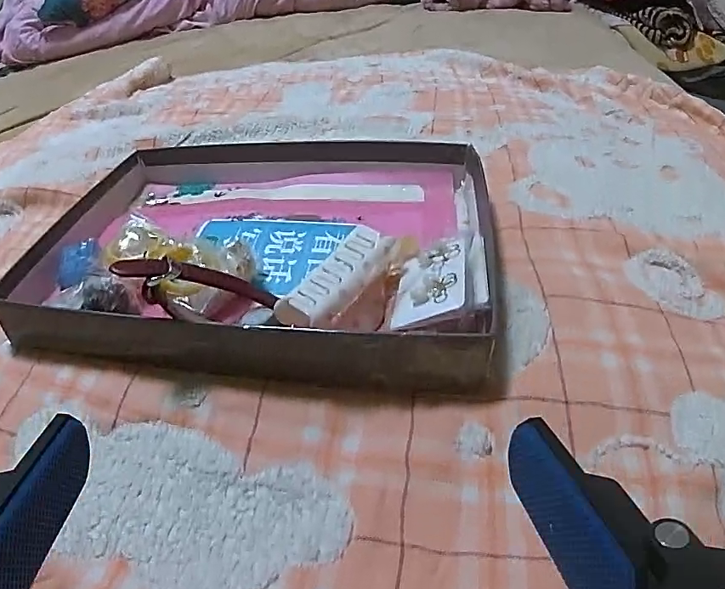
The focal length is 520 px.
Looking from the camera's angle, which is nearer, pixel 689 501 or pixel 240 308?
pixel 689 501

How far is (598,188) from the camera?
1.371 feet

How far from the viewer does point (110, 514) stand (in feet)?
0.674

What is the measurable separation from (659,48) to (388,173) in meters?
1.361

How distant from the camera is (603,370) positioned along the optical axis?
9.86 inches

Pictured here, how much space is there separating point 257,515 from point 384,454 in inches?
2.51

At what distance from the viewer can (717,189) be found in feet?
1.323

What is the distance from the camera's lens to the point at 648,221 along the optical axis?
370 millimetres

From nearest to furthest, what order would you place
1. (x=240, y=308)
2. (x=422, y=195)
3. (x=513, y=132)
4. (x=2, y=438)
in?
1. (x=2, y=438)
2. (x=240, y=308)
3. (x=422, y=195)
4. (x=513, y=132)

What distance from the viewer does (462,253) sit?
278 millimetres

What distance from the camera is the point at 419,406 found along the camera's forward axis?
251 millimetres

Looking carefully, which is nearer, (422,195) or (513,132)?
(422,195)

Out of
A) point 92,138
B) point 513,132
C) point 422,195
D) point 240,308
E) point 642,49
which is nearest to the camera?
point 240,308

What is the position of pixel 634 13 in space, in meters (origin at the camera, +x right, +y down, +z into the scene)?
(0.867, -0.842, 1.278)

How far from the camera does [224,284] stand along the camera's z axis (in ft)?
0.871

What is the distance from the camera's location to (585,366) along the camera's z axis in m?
0.254

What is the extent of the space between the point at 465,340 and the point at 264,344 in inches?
3.75

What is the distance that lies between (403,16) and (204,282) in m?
1.185

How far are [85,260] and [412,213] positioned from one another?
24.1 cm

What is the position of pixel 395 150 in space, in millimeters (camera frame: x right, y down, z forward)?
(29, -118, 418)

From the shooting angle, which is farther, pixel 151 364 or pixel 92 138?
pixel 92 138

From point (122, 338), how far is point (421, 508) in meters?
0.178

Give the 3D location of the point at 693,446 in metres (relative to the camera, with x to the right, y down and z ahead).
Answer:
(0.163, 0.074, 0.210)
